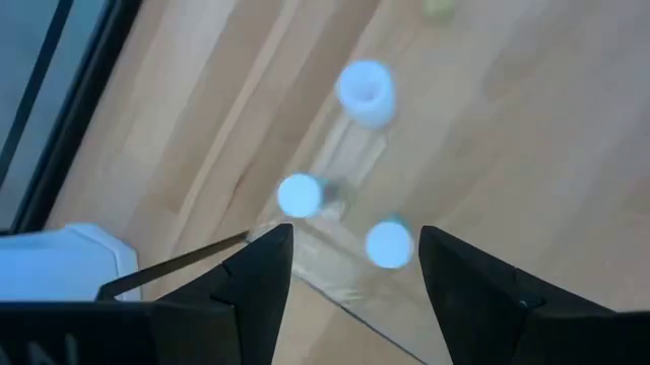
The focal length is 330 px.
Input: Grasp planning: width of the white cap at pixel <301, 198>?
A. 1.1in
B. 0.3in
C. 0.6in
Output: A.
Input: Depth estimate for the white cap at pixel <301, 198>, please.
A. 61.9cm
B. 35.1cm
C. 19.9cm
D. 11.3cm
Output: C.
